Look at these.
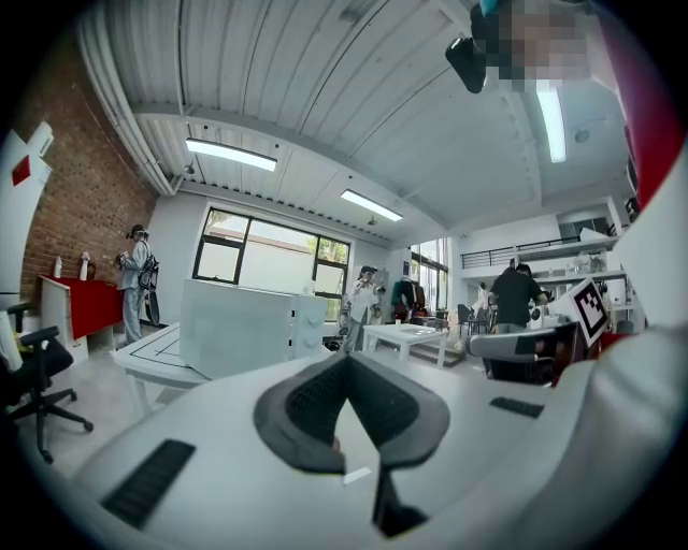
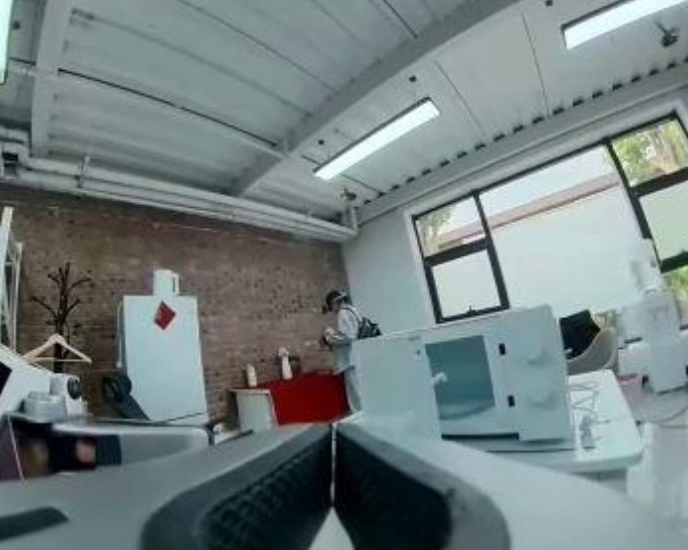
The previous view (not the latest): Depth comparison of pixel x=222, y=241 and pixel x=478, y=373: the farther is pixel x=222, y=241.
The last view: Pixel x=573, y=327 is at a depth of 2.37 m.
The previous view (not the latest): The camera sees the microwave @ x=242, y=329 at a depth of 0.32 m.
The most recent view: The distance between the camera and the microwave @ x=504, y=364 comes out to 0.53 m.
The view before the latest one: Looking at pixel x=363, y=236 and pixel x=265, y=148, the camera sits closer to pixel x=265, y=148.
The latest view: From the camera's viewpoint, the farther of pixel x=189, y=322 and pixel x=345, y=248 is pixel x=345, y=248.
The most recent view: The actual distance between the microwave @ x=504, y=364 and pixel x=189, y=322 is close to 2.05 m.
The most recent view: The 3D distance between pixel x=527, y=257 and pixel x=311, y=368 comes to 2.88 m.
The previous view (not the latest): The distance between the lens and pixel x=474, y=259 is 5.22 m.
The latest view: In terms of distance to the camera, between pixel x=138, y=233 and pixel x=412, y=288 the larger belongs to pixel x=412, y=288.
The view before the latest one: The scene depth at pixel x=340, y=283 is 4.23 m.
